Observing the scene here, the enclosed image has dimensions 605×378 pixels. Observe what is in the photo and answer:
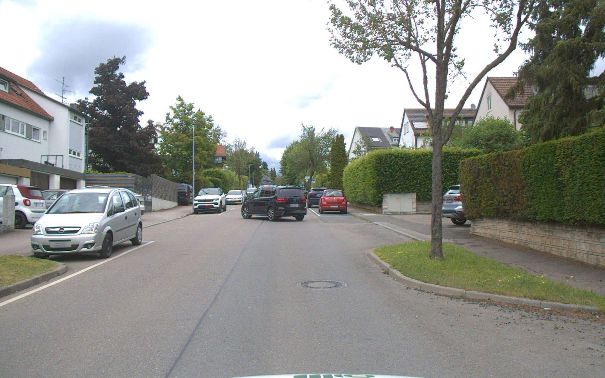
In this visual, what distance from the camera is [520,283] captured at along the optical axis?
24.6 ft

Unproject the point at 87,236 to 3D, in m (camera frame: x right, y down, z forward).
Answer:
(-4.95, 1.07, 11.43)

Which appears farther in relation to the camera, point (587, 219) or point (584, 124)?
point (584, 124)

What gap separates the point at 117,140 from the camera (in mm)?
48869

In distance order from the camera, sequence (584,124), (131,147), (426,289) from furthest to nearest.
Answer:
(131,147), (584,124), (426,289)

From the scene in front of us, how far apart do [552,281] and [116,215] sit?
9.81 m

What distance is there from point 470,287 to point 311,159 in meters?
55.4

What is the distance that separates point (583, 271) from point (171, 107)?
161ft

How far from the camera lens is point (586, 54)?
12.4m

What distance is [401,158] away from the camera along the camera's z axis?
3087cm

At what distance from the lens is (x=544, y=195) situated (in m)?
11.0

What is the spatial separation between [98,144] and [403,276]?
42.2 metres

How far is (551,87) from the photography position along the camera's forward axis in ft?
42.6

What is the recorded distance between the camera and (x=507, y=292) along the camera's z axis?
7.12m

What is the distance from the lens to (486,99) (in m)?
47.2

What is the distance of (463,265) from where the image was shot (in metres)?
9.17

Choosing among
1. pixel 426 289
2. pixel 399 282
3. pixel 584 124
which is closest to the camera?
pixel 426 289

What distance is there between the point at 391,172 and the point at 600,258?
2118 cm

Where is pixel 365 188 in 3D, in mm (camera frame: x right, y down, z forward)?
(3812, 139, 33404)

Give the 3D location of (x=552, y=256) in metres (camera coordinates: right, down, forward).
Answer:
(5.23, 1.44, 10.86)

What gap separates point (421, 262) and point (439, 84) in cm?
331

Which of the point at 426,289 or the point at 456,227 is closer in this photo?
the point at 426,289

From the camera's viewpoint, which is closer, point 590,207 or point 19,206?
point 590,207
